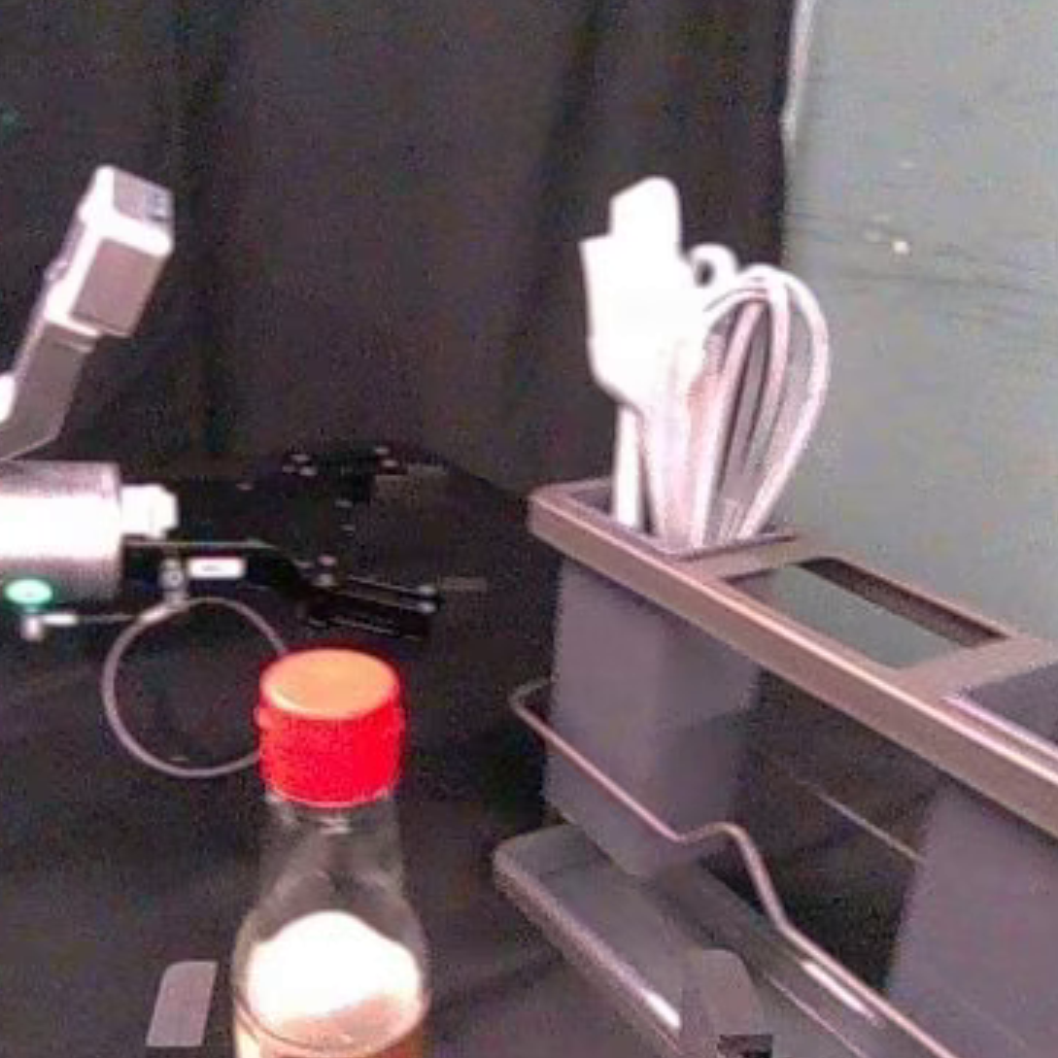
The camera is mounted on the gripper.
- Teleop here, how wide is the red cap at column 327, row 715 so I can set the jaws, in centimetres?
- Approx. 2.9 centimetres
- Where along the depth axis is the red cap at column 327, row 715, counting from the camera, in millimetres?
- Approx. 235 millimetres
